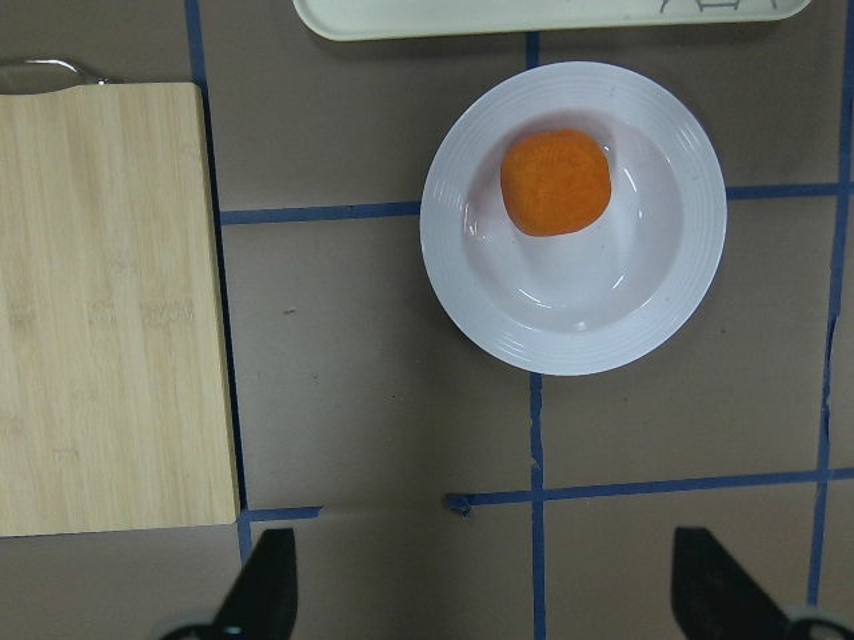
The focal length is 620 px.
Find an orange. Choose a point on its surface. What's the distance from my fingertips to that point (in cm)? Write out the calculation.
Where the fingertips would meet: pixel (478, 544), depth ≈ 16.0 cm
Orange: pixel (555, 179), depth ≈ 40.0 cm
Ahead = object depth − fingertip depth = 40.0 − 16.0 = 24.0 cm
Right of the fingertips ≈ 6.9 cm
Down from the fingertips ≈ -15.0 cm
Total distance = √(ahead² + right² + down²) = √(24.0² + 6.9² + (-15.0)²) = 29.1 cm
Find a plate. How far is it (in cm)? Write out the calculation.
Position in the image: (585, 300)
Opposite edges: (573, 63), (573, 374)
Size in the image = 374 − 63 = 311 px
Actual size ≈ 22.0 cm
Distance = focal length × actual size / size in the image = 620 × 22.0 / 311 = 43.9 cm
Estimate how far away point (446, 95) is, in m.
0.454
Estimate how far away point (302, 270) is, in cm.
46.8
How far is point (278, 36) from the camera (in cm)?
43.9
